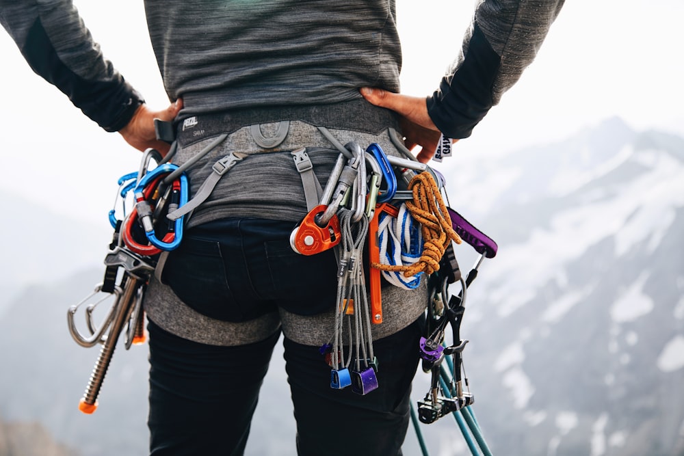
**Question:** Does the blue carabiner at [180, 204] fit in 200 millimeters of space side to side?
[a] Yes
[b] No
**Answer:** a

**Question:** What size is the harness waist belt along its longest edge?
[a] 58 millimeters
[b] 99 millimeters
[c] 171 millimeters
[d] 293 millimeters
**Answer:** d

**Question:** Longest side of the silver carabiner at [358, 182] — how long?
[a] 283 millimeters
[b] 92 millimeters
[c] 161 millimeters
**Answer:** b

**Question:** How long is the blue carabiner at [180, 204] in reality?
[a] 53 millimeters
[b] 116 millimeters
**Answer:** b

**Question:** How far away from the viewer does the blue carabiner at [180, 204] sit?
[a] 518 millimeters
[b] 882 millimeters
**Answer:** b

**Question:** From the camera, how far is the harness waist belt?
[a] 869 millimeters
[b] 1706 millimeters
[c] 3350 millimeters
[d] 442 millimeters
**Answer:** a

